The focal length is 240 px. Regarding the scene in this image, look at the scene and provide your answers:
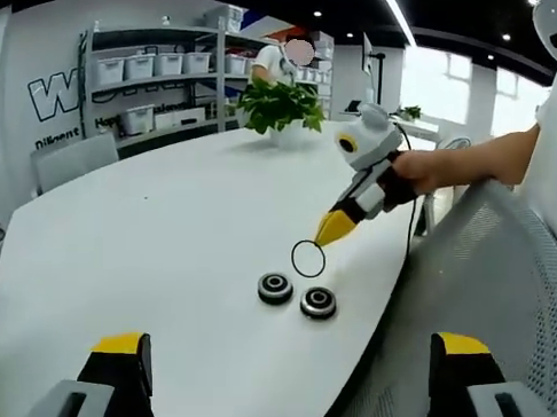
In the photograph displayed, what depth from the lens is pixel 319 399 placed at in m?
0.171

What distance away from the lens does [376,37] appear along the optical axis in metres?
4.251

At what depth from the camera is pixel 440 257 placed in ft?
0.928

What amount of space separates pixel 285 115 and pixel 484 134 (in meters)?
5.355

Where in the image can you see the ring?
[307,260]

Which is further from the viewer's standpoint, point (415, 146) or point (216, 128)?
point (216, 128)

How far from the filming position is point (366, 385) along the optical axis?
0.187 meters

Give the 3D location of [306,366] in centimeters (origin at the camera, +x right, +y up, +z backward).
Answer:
(2.5, -15.7, -20.5)

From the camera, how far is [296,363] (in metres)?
0.208

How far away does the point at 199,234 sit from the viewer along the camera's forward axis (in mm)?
428

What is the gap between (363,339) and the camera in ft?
0.751

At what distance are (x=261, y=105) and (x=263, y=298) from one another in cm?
83.0

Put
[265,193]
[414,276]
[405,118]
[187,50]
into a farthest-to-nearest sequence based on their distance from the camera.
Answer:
[405,118] → [187,50] → [265,193] → [414,276]

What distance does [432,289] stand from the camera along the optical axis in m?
0.255

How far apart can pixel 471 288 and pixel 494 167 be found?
0.584 feet

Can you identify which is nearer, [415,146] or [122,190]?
[122,190]

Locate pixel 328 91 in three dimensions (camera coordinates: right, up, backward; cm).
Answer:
(93.7, 235.4, -436.4)

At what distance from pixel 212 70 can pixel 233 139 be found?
5.858ft
